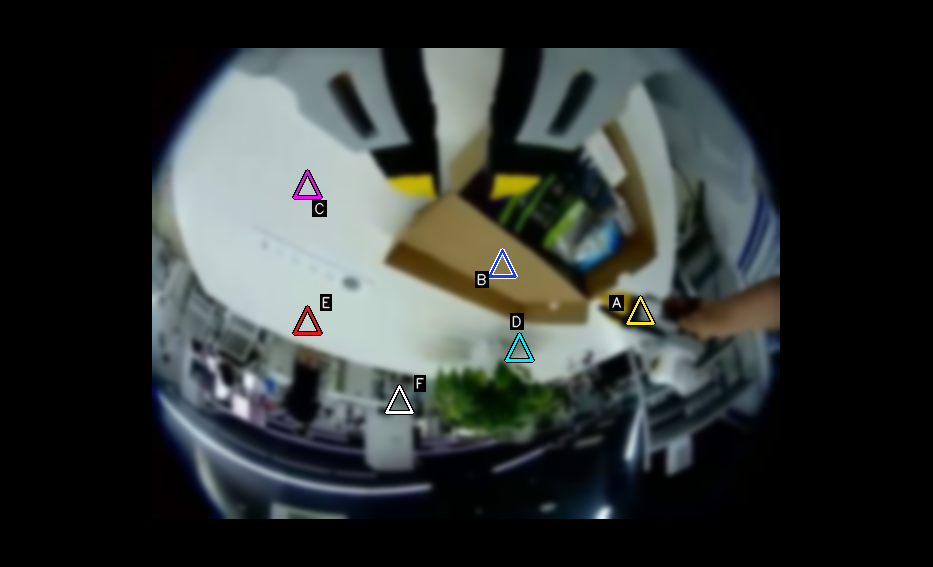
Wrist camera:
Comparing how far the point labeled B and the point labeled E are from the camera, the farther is the point labeled E.
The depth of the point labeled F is 108.2 inches.
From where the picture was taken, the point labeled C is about 7.7 inches away.
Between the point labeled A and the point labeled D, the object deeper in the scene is the point labeled D.
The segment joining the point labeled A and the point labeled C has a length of 18.9 inches.
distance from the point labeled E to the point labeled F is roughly 112.4 inches
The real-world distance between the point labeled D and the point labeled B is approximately 21.2 inches.
